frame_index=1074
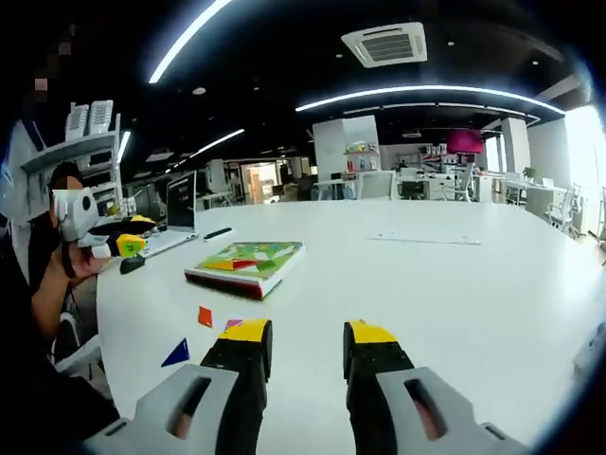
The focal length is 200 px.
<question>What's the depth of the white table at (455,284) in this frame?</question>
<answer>About 0.24 meters from the camera.</answer>
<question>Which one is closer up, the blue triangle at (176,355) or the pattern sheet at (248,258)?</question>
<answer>The blue triangle, I think.</answer>
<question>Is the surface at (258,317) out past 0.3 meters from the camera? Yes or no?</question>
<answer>no</answer>
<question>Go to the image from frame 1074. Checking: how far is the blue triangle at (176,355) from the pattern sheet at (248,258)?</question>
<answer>I get 0.26 meters.</answer>
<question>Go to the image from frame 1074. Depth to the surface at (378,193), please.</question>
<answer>The depth is 2.08 meters.</answer>
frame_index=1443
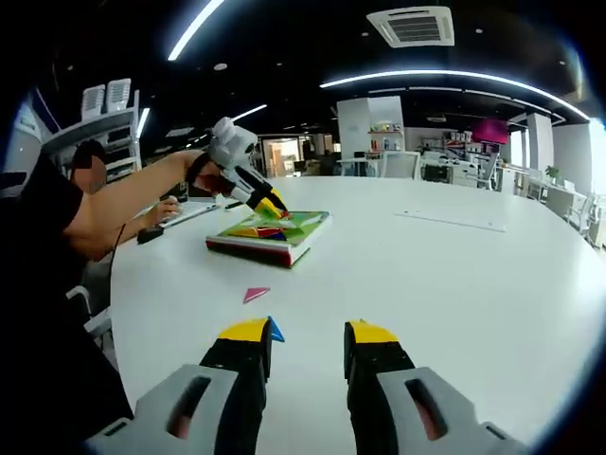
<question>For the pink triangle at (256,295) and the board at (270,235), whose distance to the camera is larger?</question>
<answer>The board is the farther one.</answer>
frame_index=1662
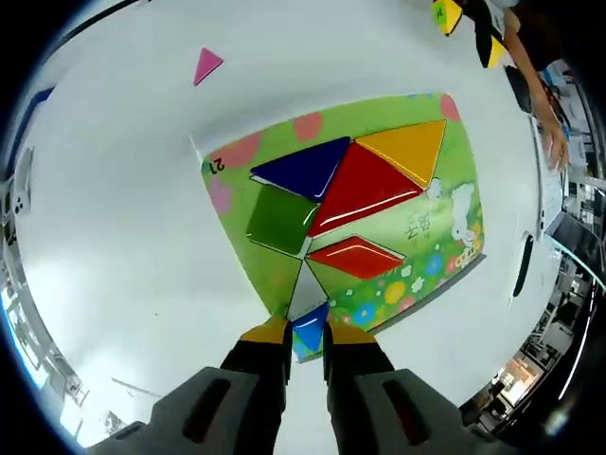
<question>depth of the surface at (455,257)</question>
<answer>Roughly 0.14 meters from the viewpoint.</answer>
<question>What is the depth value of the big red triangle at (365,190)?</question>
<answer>Depth: 0.12 meters.</answer>
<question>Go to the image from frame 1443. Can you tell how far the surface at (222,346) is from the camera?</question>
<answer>It's 0.07 meters away.</answer>
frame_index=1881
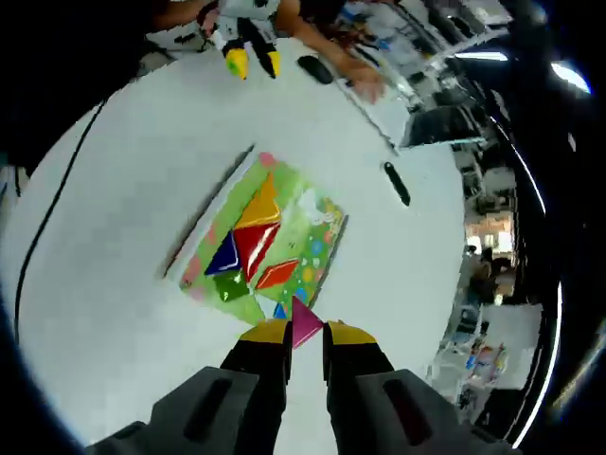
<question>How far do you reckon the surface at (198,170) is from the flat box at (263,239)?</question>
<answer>0.12 meters or so.</answer>
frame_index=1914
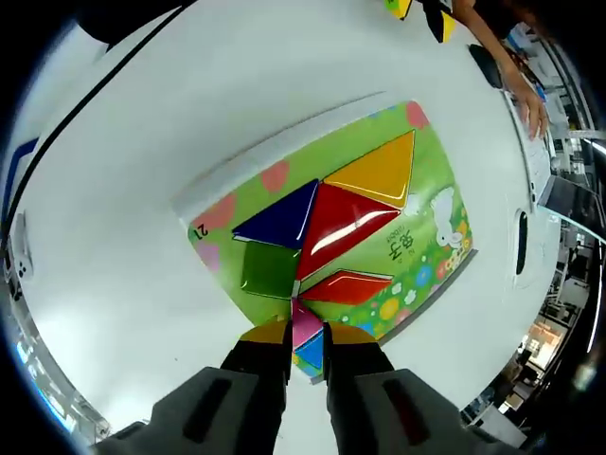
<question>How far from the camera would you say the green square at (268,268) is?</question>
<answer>It's about 0.12 meters away.</answer>
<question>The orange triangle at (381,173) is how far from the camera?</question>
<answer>0.13 meters, roughly.</answer>
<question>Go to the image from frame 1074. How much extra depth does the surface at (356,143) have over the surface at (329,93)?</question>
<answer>Close to 0.60 meters.</answer>
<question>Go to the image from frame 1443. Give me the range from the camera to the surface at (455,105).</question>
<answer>3.48 meters or so.</answer>
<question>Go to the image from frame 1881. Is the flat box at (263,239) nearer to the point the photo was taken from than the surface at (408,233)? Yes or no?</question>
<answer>yes</answer>
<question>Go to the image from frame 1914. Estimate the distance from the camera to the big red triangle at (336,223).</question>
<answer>That's 0.13 meters.</answer>
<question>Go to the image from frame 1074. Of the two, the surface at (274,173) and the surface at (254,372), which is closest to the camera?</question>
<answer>The surface at (254,372) sits closer.</answer>
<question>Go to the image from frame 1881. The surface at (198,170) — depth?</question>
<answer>Roughly 0.22 meters.</answer>
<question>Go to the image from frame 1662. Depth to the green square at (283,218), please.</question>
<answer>0.11 meters or so.</answer>
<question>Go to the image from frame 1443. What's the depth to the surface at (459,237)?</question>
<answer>Maybe 0.31 meters.</answer>
